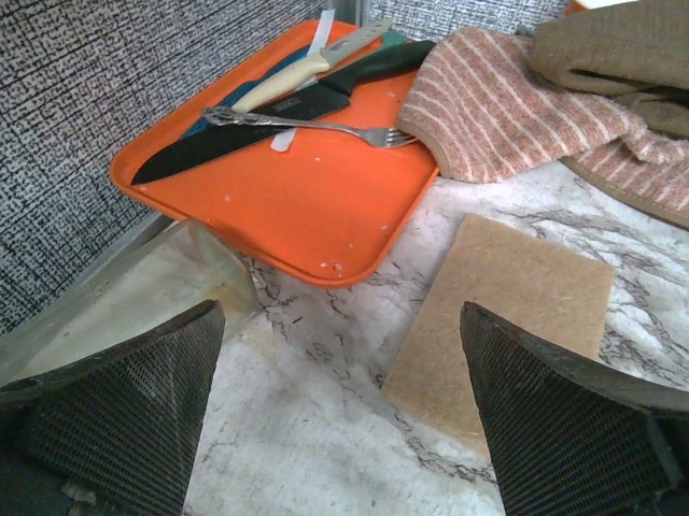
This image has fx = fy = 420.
1. Give me the depth of pixel (242,389). (in cm) Reply in plain English.
Along the camera's viewing axis, pixel (242,389) is 22.4cm out.
2. Pixel (377,69) from pixel (128,306), distance? (in cm) Reply in plain English.
Measured in 3D, the distance from pixel (377,69) to pixel (128,306) is 29.8cm.
3. Which one is less deep in the scene, pixel (377,69) or pixel (421,457)? Reply in plain English.
Checking pixel (377,69) against pixel (421,457), the one with less depth is pixel (421,457).
4. camera to pixel (465,449) distance pls
(in cm) Reply in plain English.
Pixel (465,449) sits 20.7cm from the camera.
